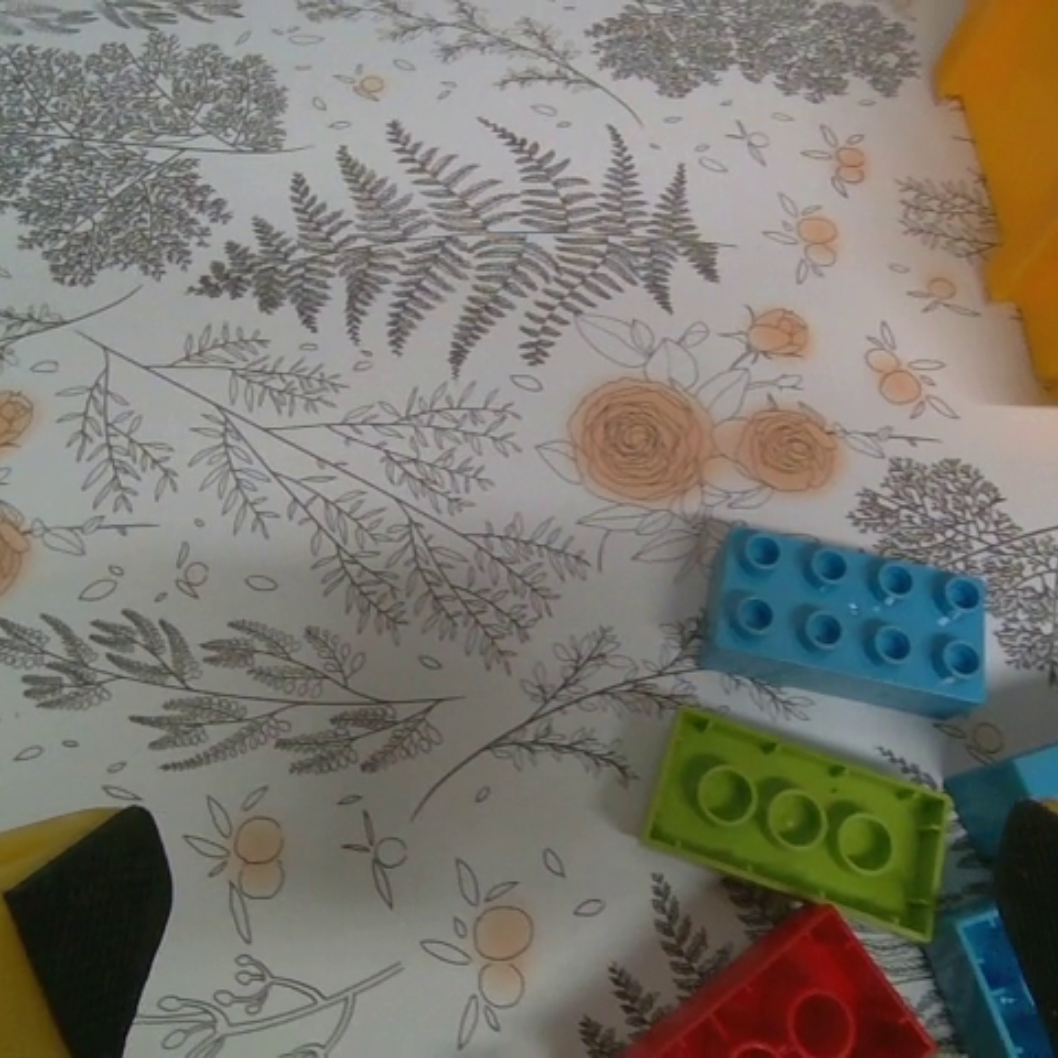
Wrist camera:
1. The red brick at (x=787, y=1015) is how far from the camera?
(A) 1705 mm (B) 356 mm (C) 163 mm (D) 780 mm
(C)
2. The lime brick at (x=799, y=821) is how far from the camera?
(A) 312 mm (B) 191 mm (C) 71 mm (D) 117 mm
(B)
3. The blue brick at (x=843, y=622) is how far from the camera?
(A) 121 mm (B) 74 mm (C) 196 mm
(C)
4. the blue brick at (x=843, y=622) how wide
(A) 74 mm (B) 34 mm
(B)
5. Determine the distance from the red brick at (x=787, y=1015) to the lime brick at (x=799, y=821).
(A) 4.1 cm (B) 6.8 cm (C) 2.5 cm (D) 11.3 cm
(A)
